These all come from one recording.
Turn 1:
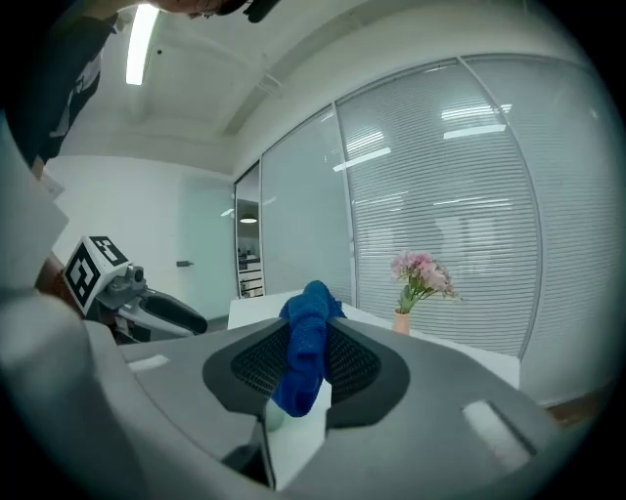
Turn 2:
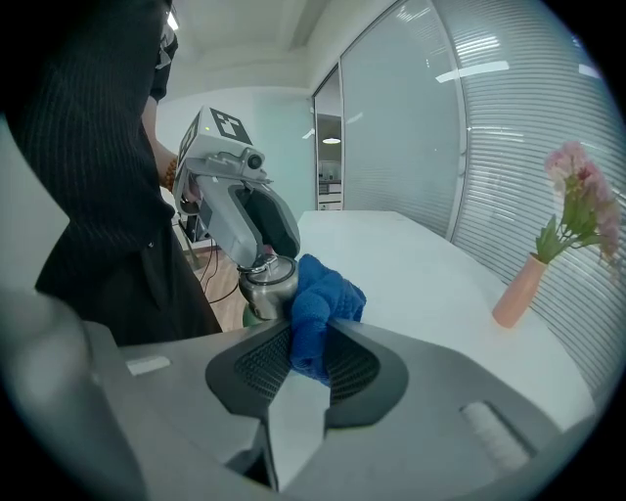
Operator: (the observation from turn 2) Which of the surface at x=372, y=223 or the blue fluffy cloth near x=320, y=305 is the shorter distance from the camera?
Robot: The blue fluffy cloth near x=320, y=305
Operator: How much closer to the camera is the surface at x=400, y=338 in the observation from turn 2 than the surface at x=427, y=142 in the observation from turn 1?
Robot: 0.531 metres
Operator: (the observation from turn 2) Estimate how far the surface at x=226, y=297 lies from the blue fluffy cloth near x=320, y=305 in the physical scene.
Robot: 1.552 metres
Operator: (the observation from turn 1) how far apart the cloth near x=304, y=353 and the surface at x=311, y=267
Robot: 1.097 metres
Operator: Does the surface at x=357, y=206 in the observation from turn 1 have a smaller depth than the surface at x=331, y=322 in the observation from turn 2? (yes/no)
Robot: No
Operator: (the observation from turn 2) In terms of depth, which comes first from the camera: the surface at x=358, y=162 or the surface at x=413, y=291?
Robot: The surface at x=413, y=291
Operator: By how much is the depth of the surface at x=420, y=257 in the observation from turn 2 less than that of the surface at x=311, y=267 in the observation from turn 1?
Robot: 0.828 metres
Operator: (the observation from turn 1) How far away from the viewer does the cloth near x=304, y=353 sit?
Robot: 0.082 metres
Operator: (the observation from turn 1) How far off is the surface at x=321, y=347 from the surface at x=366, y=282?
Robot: 0.866 metres
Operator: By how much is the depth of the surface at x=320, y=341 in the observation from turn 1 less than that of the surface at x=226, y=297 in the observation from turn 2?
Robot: 1.214 metres
